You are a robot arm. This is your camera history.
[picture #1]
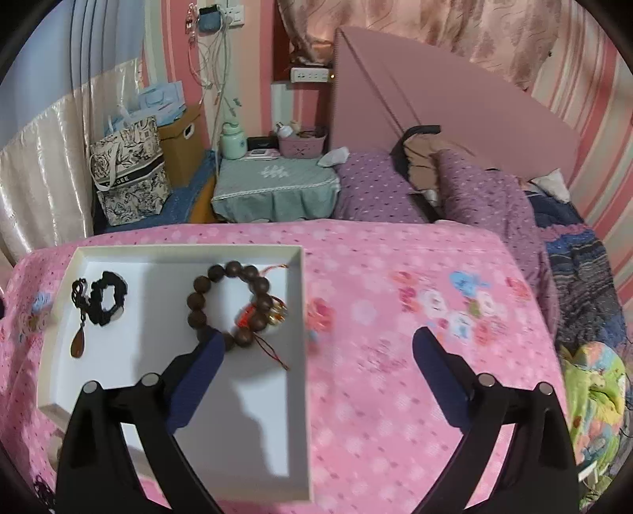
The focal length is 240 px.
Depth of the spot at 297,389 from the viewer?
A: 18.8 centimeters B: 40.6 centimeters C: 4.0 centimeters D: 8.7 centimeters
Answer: A
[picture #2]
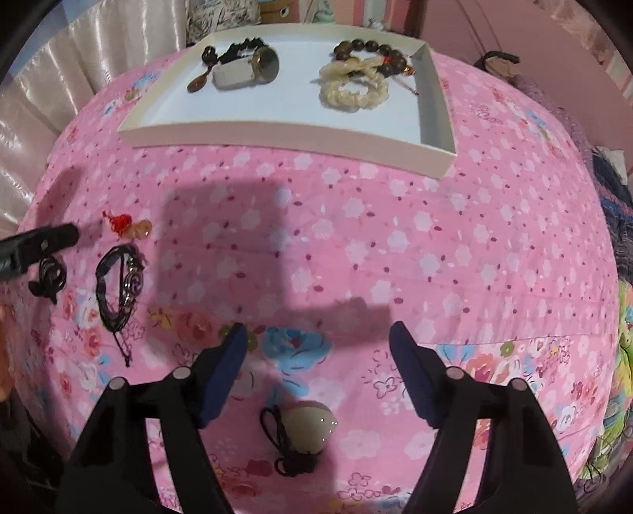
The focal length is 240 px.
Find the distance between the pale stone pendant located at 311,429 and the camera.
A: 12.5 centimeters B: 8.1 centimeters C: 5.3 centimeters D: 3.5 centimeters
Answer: A
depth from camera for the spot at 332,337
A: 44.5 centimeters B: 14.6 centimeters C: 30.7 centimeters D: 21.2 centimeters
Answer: B
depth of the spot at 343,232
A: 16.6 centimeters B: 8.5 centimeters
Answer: A
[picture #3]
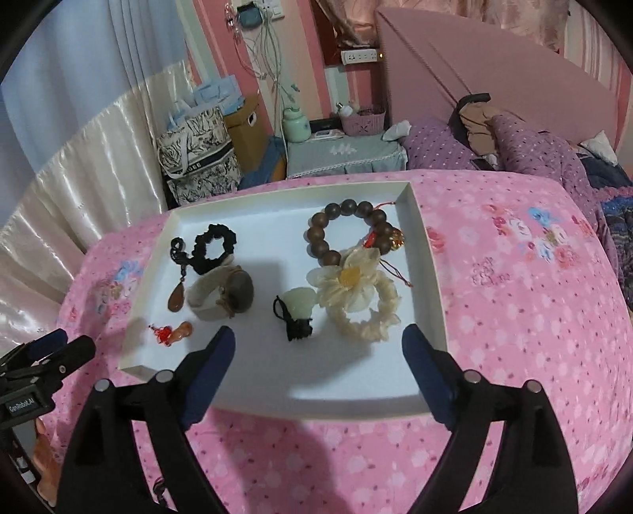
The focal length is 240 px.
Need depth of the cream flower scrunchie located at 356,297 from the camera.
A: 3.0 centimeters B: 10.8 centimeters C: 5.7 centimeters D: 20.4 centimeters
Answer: D
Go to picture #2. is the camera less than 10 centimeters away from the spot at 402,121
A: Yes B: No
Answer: B
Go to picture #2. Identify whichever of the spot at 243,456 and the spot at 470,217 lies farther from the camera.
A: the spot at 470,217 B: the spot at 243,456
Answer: A
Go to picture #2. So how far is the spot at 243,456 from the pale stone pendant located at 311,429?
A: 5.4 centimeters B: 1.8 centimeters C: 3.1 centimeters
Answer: A
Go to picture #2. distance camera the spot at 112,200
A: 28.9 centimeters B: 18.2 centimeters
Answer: B
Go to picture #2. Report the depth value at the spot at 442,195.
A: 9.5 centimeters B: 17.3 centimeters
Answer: B
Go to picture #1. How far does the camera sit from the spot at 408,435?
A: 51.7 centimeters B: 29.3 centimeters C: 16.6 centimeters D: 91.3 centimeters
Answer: C
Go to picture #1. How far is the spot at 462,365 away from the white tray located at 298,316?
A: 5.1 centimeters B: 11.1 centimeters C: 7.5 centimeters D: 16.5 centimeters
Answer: D
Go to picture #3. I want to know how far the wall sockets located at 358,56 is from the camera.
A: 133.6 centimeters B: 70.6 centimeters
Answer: B
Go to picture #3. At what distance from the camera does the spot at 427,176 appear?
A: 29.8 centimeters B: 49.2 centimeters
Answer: A
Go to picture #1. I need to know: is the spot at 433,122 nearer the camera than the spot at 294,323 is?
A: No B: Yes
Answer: A
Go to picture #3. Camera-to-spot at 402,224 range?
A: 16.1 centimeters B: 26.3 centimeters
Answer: B
